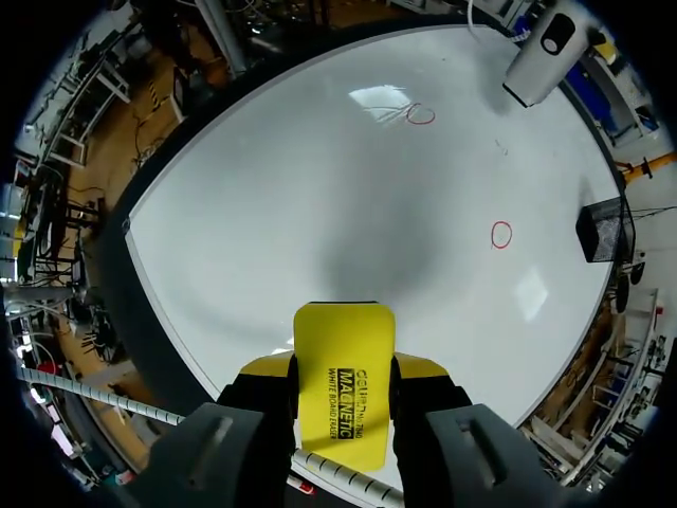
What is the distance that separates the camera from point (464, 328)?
18.9 cm

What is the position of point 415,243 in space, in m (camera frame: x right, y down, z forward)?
(0.064, -0.014, 0.194)

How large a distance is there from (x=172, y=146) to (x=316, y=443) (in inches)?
13.65

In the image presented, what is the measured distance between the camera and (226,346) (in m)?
0.189

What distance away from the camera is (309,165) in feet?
0.648

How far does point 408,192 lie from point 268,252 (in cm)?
14.1

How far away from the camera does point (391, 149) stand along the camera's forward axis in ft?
0.650

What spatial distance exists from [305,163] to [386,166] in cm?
7.8

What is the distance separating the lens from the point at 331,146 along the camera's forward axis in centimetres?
19.9

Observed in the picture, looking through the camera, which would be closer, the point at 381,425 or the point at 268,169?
the point at 381,425

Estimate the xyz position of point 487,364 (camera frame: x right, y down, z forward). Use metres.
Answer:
(0.156, 0.115, 0.187)

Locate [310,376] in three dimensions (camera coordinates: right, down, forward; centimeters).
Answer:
(-1.5, 5.2, 8.8)

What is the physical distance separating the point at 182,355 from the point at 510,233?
15.43 inches

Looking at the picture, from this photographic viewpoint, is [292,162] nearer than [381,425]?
No

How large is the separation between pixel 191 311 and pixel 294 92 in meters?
0.270

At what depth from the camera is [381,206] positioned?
195 millimetres

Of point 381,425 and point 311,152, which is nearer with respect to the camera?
point 381,425

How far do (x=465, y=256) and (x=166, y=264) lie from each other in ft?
1.043

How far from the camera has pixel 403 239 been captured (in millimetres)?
194

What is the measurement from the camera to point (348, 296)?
0.628 ft

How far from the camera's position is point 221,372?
187 millimetres
